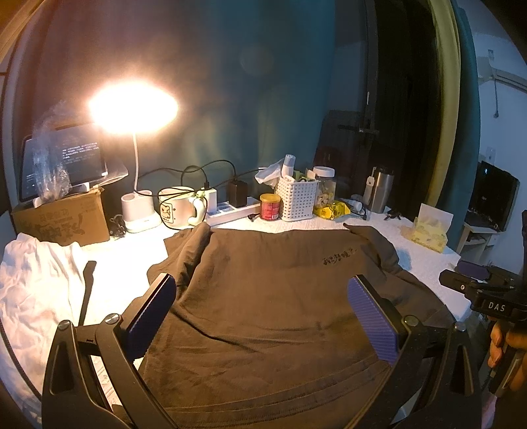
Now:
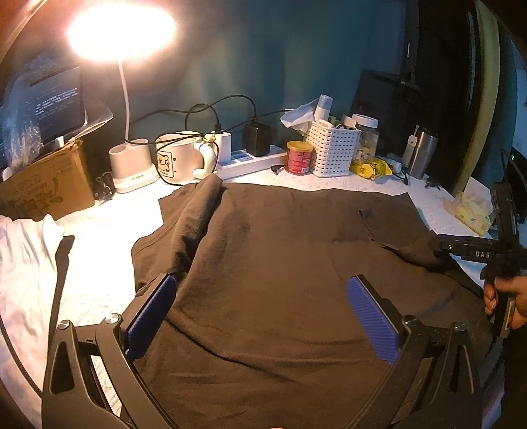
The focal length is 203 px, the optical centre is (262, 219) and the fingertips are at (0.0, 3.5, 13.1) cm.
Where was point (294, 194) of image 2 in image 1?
[262, 235]
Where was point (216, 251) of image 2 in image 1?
[207, 272]
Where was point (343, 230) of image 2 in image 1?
[299, 258]
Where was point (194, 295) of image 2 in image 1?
[193, 299]
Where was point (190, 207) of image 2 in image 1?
[189, 244]
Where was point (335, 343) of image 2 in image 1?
[286, 330]
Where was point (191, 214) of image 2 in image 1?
[189, 249]
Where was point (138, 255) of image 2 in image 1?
[152, 276]
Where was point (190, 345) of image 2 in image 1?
[190, 328]
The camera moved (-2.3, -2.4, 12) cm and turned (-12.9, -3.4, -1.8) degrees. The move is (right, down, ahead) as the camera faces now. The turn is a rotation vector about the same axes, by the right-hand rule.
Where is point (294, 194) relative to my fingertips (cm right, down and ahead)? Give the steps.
Match in image 1: (262, 235)
Lens distortion: small
With the camera's turn undone = (262, 235) rotated by (12.9, 3.4, 1.8) degrees = (274, 189)
Disparity in x = 274 − 294 = -20 px
Pixels from centre = 274 − 262 = 12 px
Depth = (focal length × move right − pixels from centre × move ahead) / disparity = (203 × (-2.3) − 12 × 12) / (-20) = (-466.9 − 144) / (-20) = -610.9 / (-20) = 30.5 cm
Right of the camera ≈ 5.0 cm
Down from the camera ≈ -3.7 cm
From the fingertips = (right, down, depth) − fingertips = (5.0, -3.7, 30.5) − (0.0, 3.5, 13.1) = (5.0, -7.2, 17.4) cm
Between the fingers? no
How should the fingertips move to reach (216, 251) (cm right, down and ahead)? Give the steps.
Match in image 1: (207, 272)
Lens distortion: too large to triangulate
Depth by eye ≈ 23.1 cm
Right of the camera ≈ -5.3 cm
Down from the camera ≈ 3.8 cm
From the fingertips = (right, down, depth) − fingertips = (-5.3, 3.8, 23.1) − (0.0, 3.5, 13.1) = (-5.3, 0.3, 10.0) cm
Between the fingers? no
